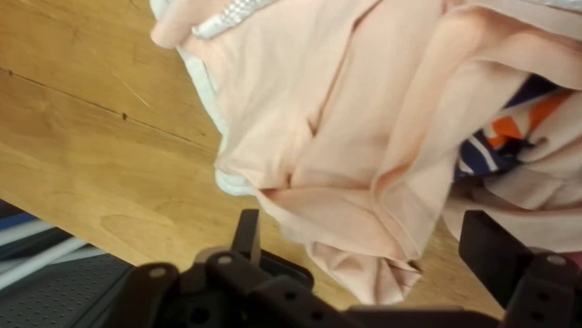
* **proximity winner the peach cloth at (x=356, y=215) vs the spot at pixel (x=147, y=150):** the peach cloth at (x=356, y=215)
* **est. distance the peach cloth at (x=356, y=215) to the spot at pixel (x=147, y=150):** 21 cm
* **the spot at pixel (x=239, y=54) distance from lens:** 25 cm
